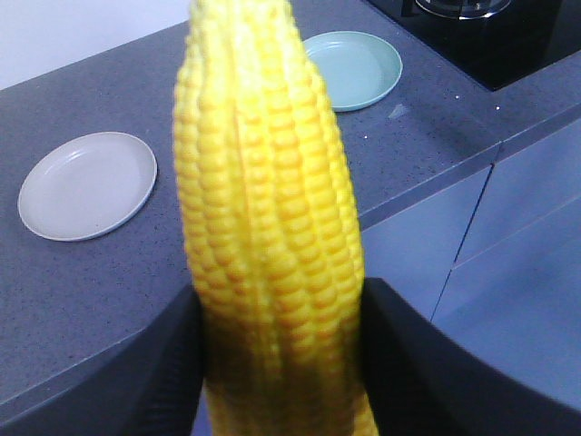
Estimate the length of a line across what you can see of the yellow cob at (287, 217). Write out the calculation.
Physical span ≈ 4.1 cm
Edges: (184, 231), (356, 209)
Apparent span = √((356 − 184)² + (231 − 209)²) = 173 px
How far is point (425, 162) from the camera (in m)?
0.63
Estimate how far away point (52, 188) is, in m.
0.66
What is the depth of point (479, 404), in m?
0.07
